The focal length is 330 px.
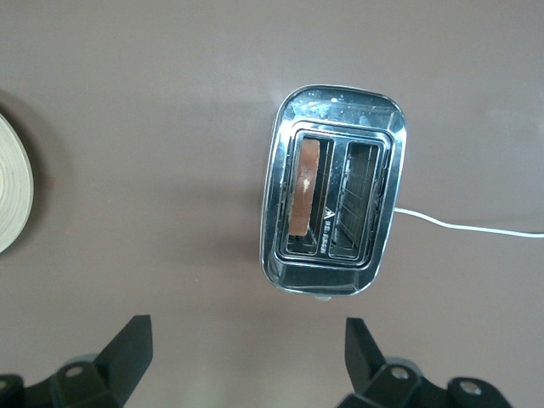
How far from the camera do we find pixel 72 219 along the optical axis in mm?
561

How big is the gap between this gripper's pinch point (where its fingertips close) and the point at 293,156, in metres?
0.242

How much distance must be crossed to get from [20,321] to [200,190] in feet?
1.356

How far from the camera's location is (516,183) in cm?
57.6

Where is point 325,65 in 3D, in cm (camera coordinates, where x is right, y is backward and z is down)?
(8.3, -52.7, -22.4)

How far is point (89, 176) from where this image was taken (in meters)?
0.548

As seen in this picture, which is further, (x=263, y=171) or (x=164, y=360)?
(x=164, y=360)

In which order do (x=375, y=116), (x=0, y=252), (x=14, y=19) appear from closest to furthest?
1. (x=375, y=116)
2. (x=14, y=19)
3. (x=0, y=252)

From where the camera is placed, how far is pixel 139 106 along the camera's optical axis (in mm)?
529

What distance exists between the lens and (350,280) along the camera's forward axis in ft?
1.338

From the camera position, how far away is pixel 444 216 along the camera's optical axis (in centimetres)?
58.5

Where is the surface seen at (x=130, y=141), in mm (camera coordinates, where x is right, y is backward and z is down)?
(-237, -539, -105)

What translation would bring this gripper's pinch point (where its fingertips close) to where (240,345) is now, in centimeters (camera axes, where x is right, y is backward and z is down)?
(-5.4, -45.8, 20.6)

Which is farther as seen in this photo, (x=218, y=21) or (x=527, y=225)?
(x=527, y=225)

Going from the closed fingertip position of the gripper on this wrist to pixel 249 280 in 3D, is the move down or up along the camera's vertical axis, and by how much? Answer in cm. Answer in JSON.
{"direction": "down", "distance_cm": 7.5}

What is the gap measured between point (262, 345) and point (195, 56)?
0.523 meters

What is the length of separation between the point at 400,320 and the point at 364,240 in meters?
0.313

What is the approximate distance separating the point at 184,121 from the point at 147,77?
0.089m

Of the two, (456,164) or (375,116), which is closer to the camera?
(375,116)

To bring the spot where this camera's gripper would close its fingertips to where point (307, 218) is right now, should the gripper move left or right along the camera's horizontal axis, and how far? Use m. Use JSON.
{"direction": "right", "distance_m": 0.045}

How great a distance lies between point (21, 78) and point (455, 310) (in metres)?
0.852

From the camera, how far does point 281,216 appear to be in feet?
1.274

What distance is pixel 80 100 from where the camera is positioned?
1.719 ft

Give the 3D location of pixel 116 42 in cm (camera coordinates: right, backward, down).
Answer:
(-24.5, -50.8, -25.5)

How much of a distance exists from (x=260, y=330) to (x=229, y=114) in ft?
1.293

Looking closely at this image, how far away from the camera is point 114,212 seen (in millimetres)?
562

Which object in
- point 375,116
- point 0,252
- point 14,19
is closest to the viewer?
point 375,116
